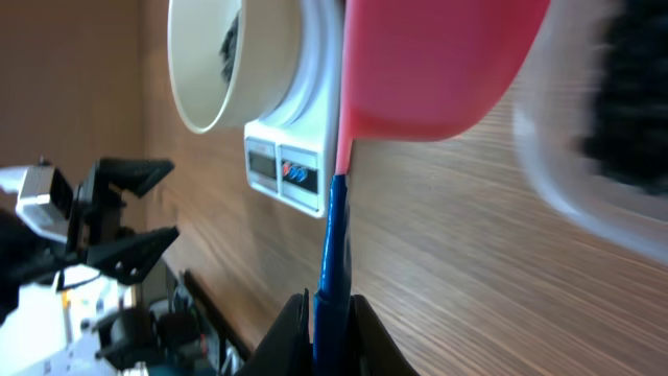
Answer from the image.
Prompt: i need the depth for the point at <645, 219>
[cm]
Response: I'd estimate 15.3 cm.

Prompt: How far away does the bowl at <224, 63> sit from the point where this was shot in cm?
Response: Roughly 35.1 cm from the viewpoint.

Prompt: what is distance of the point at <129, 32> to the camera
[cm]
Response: Estimated at 88.6 cm.

